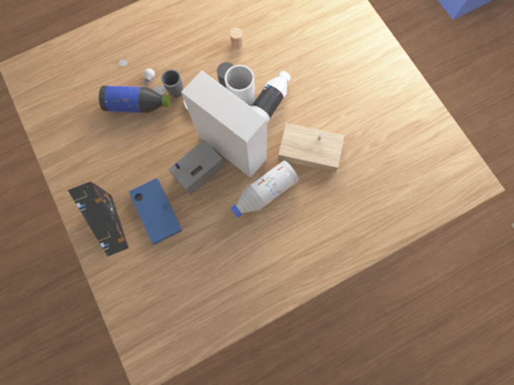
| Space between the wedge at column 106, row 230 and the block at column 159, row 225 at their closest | 0.05 m |
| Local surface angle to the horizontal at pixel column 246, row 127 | 0 degrees |
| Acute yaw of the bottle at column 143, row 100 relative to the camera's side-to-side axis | 3 degrees |
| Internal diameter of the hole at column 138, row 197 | 0.02 m |
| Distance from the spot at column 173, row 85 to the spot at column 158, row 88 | 0.09 m |
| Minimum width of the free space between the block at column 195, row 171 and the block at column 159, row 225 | 0.04 m |
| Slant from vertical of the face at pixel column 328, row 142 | 90 degrees |
